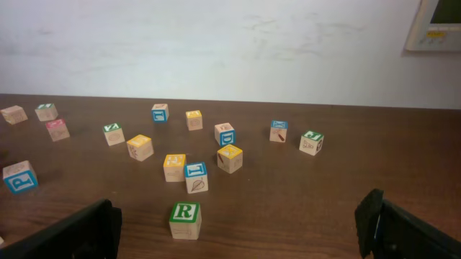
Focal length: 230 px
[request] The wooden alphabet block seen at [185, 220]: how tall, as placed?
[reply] Its top is 31 millimeters up.
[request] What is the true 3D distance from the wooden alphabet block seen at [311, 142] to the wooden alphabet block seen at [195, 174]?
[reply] Somewhere around 212 millimeters.
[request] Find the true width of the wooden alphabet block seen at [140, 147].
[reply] My estimate is 39 millimeters.
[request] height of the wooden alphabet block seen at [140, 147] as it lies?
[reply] It's 32 millimeters tall.
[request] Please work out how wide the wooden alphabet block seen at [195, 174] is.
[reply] The wooden alphabet block seen at [195, 174]: about 30 millimeters.
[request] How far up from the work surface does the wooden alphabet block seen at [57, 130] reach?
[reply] I'd say 33 millimeters.
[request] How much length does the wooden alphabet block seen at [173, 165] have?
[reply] 40 millimeters.
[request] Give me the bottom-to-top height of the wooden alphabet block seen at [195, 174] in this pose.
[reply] It stands 33 millimeters high.
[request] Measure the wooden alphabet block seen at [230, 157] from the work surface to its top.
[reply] It stands 33 millimeters high.
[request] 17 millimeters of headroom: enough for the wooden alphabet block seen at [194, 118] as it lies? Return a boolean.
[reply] False
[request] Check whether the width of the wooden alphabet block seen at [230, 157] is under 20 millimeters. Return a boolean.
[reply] False
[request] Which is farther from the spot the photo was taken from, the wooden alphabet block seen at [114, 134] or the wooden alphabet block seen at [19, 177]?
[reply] I think the wooden alphabet block seen at [114, 134].
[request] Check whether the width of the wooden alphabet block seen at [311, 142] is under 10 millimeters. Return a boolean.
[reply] False
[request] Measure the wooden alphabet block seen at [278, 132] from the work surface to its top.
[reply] It stands 33 millimeters high.
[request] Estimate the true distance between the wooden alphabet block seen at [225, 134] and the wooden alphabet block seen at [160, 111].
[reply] Close to 174 millimeters.
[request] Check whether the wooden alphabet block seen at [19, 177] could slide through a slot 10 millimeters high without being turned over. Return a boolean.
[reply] False
